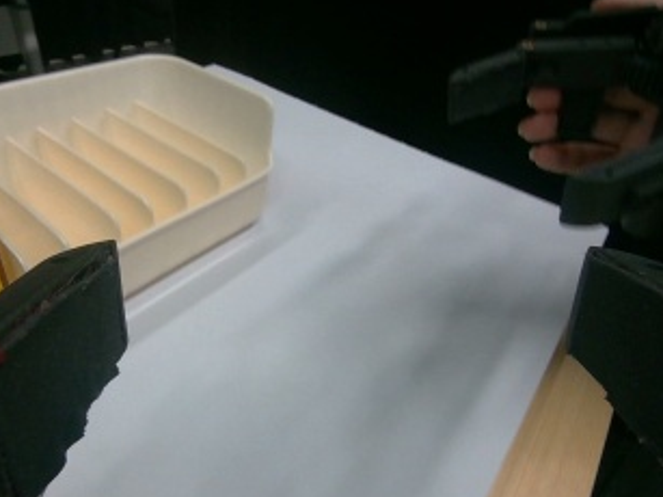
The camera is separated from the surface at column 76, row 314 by 2.7 in.
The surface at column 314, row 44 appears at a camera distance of 49.7 in.
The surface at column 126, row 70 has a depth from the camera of 13.9 in.
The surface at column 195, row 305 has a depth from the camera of 11.6 in.
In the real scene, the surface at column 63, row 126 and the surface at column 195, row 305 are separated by 6.6 in, point to point.
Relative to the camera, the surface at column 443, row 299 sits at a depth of 13.3 in.
